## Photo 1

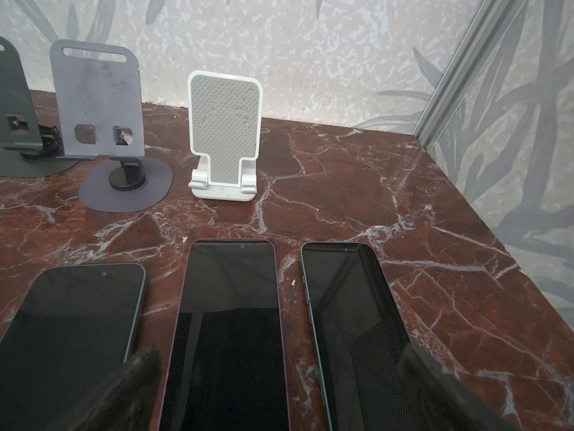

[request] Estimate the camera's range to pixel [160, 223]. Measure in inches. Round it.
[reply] approx. 9 inches
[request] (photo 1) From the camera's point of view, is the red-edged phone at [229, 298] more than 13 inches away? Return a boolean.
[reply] false
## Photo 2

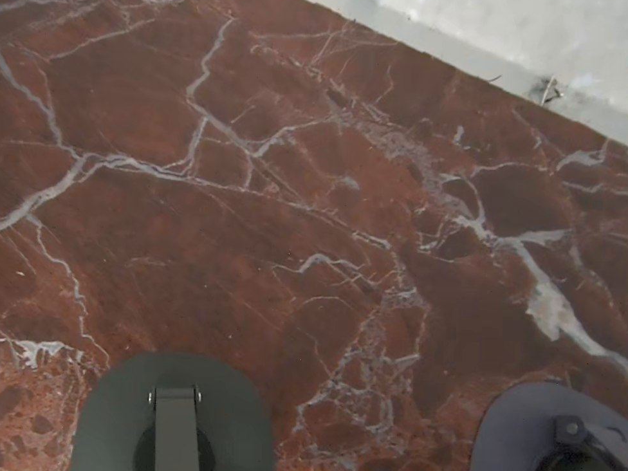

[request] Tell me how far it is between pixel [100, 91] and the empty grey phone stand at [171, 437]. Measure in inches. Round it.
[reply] approx. 6 inches
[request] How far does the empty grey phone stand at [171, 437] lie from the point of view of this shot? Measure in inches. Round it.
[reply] approx. 6 inches
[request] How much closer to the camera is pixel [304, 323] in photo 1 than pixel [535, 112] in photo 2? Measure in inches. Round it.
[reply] 4 inches
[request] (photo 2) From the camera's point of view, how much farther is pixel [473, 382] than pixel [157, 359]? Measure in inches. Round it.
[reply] approx. 2 inches
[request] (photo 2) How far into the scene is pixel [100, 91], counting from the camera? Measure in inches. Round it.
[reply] approx. 8 inches
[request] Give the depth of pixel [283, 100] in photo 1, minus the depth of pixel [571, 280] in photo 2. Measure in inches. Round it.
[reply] 7 inches
